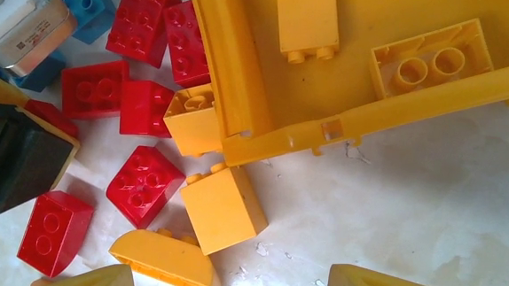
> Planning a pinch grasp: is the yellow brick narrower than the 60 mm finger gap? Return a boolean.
True
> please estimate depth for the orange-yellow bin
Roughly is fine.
177 mm
